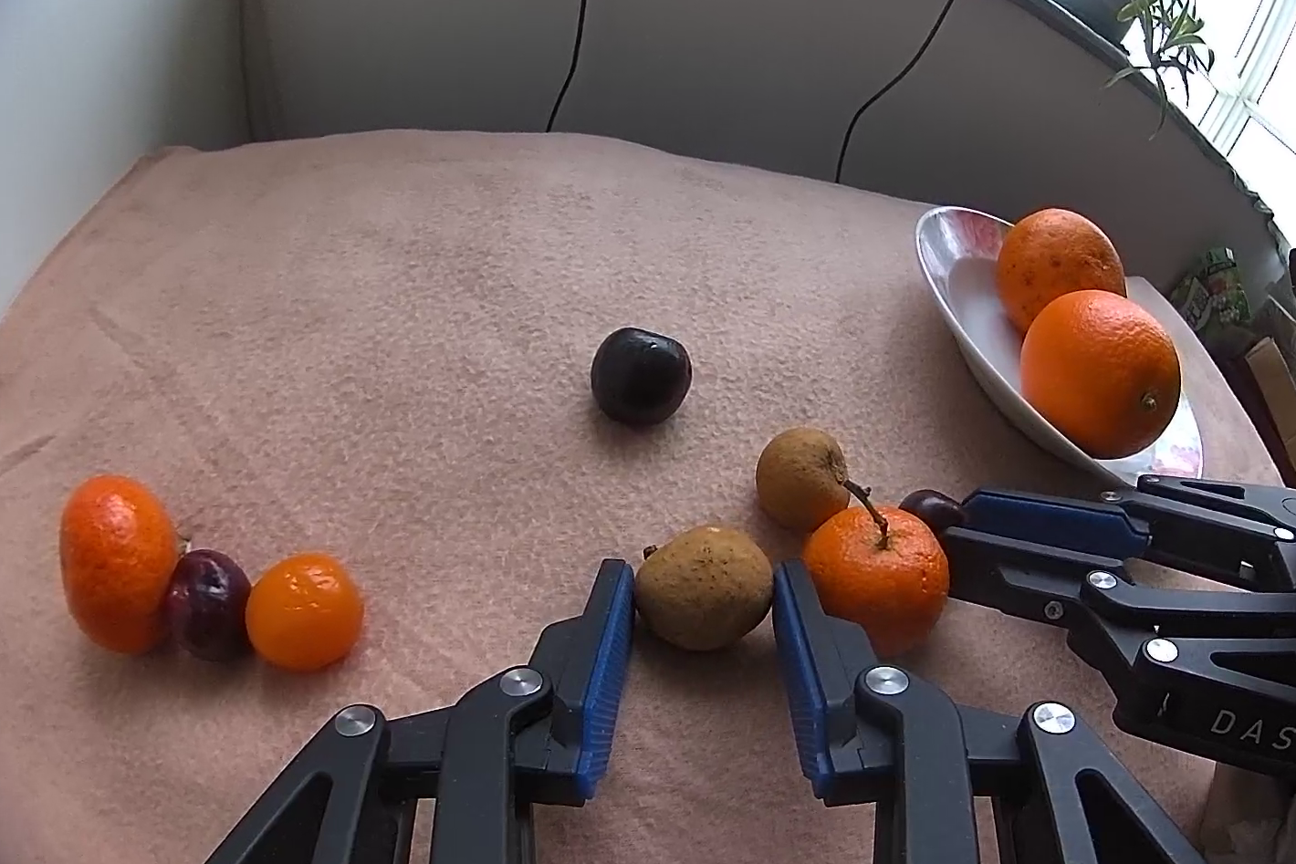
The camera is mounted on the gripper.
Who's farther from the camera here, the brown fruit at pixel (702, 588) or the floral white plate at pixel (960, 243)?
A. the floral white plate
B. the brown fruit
A.
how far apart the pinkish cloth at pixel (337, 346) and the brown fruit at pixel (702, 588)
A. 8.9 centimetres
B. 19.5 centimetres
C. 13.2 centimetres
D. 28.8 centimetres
C.
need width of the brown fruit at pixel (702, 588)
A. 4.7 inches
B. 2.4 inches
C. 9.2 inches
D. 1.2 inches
D.
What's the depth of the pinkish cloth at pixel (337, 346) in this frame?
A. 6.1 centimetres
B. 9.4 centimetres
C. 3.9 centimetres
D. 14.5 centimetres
D.
